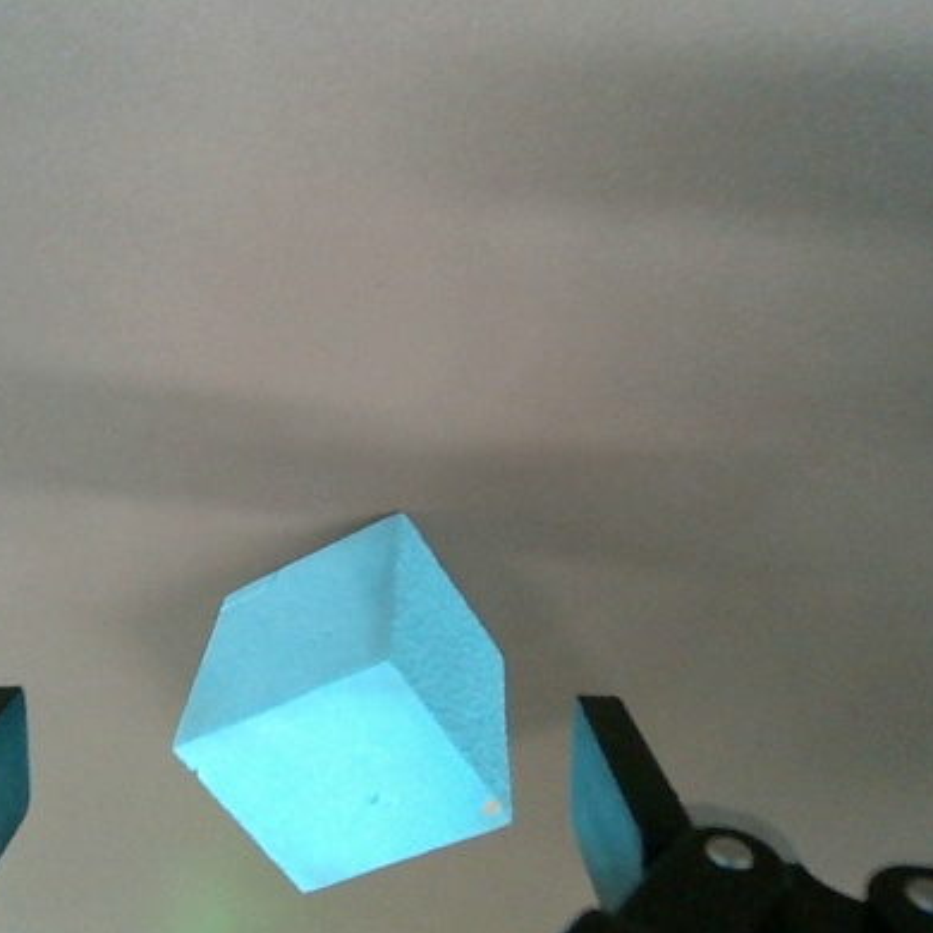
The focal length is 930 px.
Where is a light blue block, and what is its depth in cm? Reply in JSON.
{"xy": [348, 706], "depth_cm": 20.1}
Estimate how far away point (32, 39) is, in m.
0.208
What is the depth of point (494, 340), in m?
0.230
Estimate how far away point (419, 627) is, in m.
0.219
